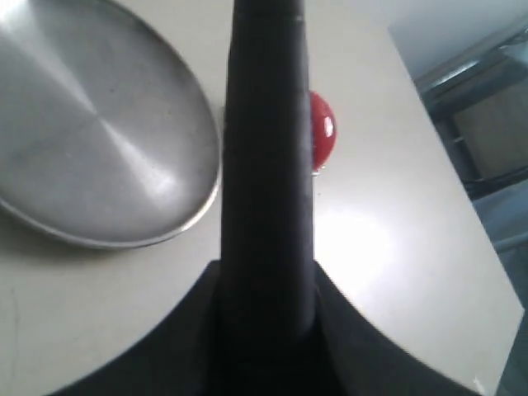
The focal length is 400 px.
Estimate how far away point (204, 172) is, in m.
0.333
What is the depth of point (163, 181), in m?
0.306
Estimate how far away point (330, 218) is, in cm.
46.2
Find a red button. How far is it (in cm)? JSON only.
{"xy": [323, 119], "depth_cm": 38.1}
